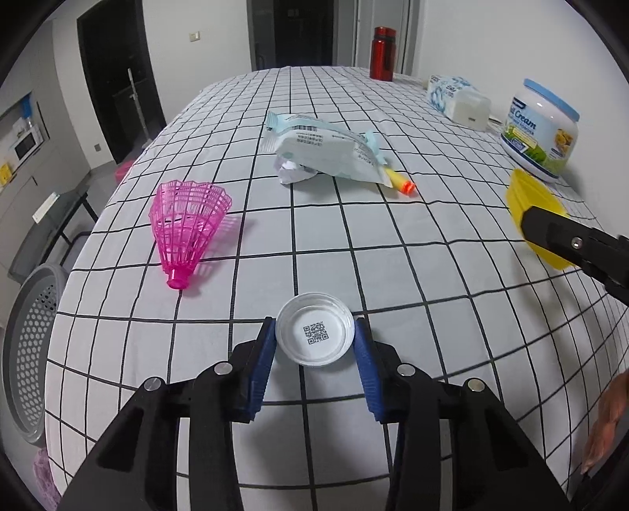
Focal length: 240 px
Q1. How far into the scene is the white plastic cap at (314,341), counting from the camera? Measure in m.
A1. 0.122 meters

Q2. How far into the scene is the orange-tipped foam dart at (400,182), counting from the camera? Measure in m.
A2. 0.194 meters

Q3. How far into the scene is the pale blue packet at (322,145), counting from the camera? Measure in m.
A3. 0.167 meters

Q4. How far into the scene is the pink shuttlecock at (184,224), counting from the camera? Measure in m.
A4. 0.140 meters

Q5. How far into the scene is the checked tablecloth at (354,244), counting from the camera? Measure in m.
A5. 0.165 meters

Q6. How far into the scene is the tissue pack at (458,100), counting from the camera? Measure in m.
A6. 0.312 meters

